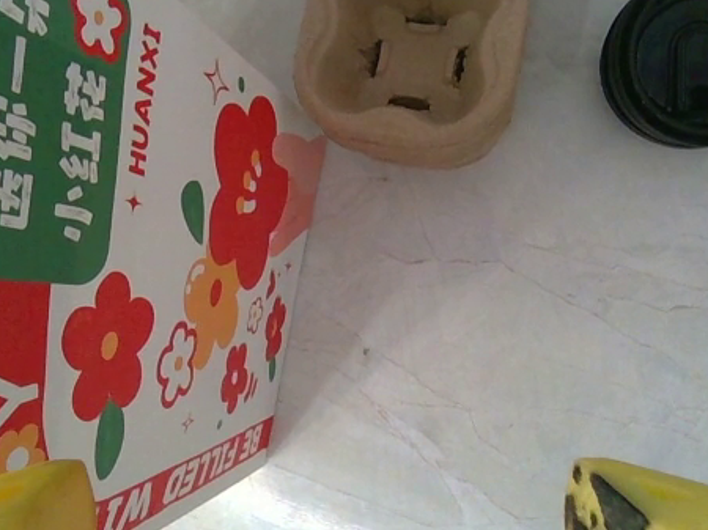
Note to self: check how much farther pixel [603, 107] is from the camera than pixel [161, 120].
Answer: 14.1 cm.
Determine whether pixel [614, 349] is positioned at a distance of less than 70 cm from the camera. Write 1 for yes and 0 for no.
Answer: 1
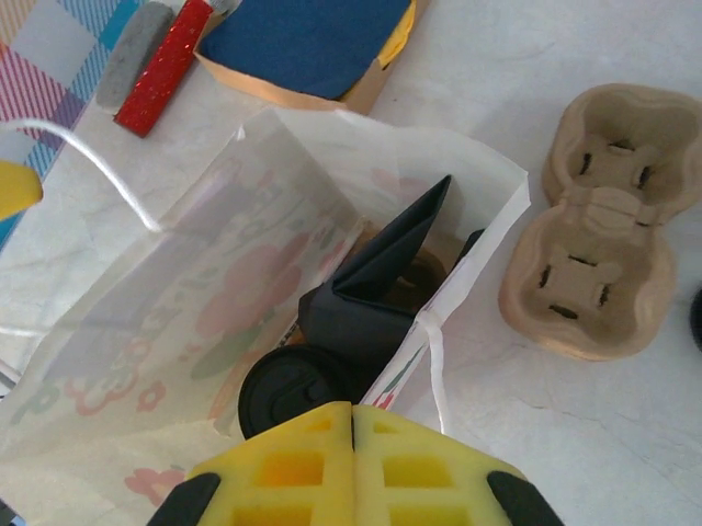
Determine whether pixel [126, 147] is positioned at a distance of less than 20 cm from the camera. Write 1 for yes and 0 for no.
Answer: 0
